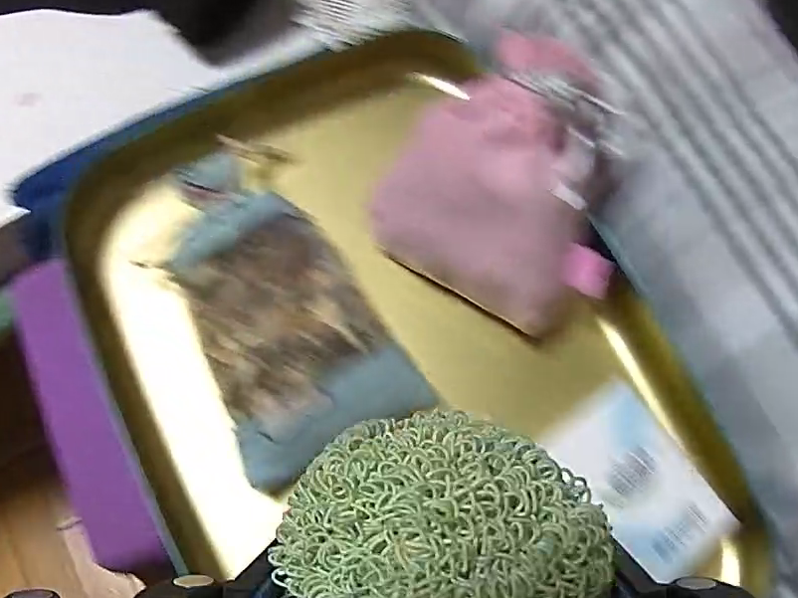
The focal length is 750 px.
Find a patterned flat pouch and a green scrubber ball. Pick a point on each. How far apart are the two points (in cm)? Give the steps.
Patterned flat pouch: at (294, 334), depth ≈ 26.3 cm
Green scrubber ball: at (448, 583), depth ≈ 10.6 cm
Difference in the image plane ≈ 7.1 cm
Depth difference = 26.3 - 10.6 = 15.7 cm
Straight-line distance = sqrt(difference in the image plane^2 + depth difference^2) = sqrt(7.1^2 + 15.7^2) = 17.2 cm
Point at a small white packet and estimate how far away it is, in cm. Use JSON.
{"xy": [642, 474], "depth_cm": 27.5}
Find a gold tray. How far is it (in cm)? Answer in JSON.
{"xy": [114, 205], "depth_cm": 29.6}
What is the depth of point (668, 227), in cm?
27.2
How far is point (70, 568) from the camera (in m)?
0.526
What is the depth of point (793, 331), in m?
0.250
